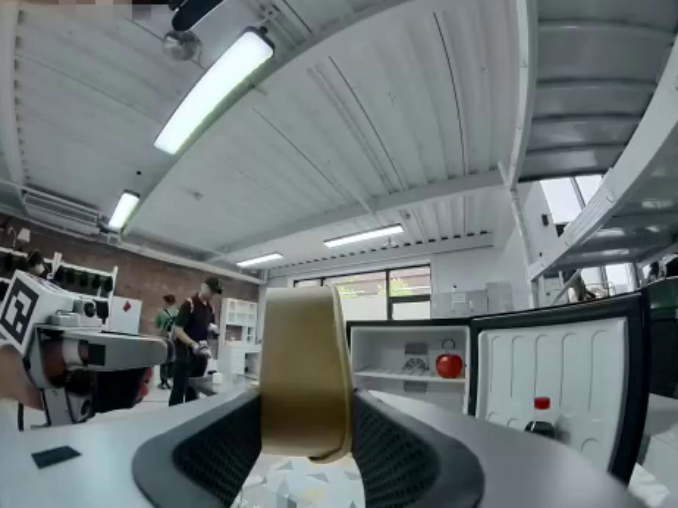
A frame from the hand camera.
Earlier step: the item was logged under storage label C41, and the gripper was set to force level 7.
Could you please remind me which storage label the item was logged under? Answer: The item was logged under storage label C41.
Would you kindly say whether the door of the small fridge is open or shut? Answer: It is open.
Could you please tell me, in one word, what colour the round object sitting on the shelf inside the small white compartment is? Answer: Red
How far should the jaws open to grab the container at pixel [304, 366]? A rough figure will do. Use a full sentence. Answer: Width-wise, the container at pixel [304, 366] comes in at 4 centimetres.
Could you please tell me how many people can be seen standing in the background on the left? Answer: There are two people standing in the background on the left.
